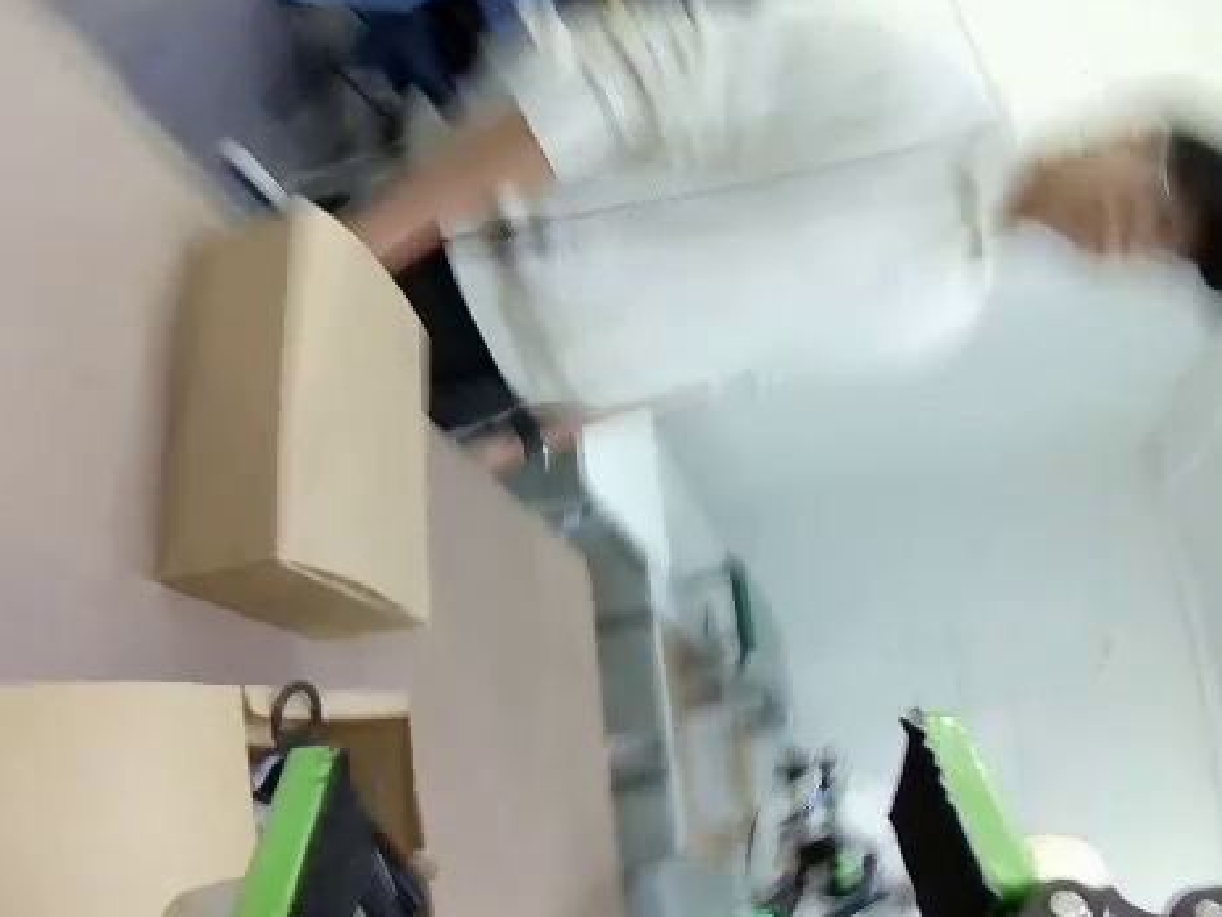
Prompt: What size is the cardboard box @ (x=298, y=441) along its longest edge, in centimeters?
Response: 27 cm

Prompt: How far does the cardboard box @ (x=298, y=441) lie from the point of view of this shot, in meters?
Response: 0.53 m

